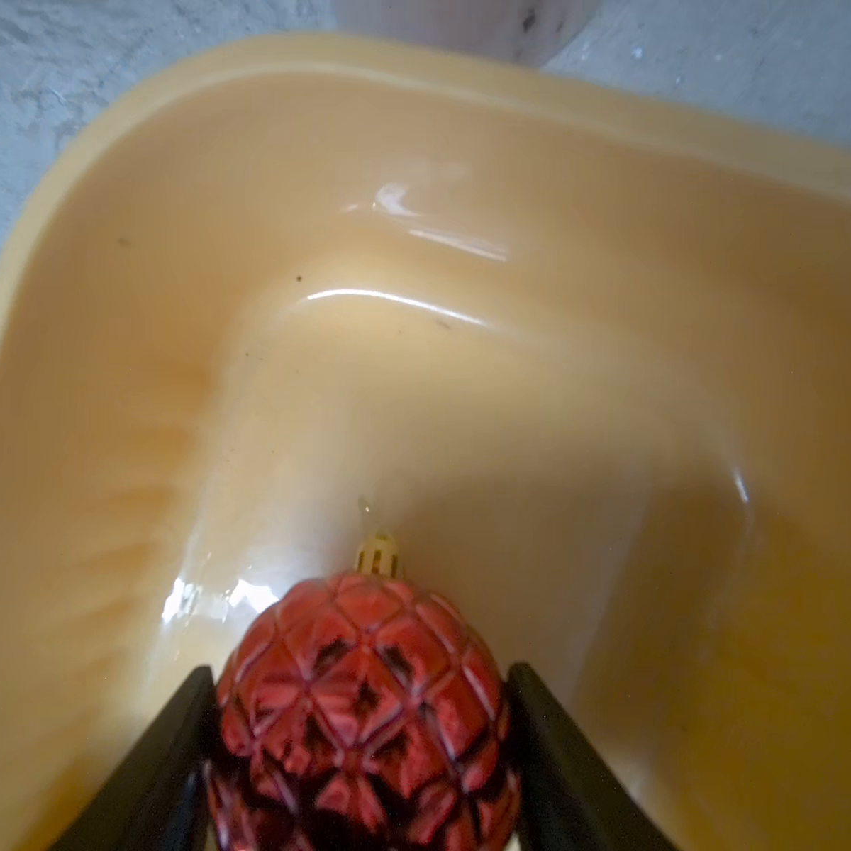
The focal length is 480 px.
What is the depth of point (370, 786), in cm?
6.5
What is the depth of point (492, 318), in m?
0.121
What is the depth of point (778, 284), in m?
0.075
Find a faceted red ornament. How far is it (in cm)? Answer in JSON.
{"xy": [365, 713], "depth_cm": 6.8}
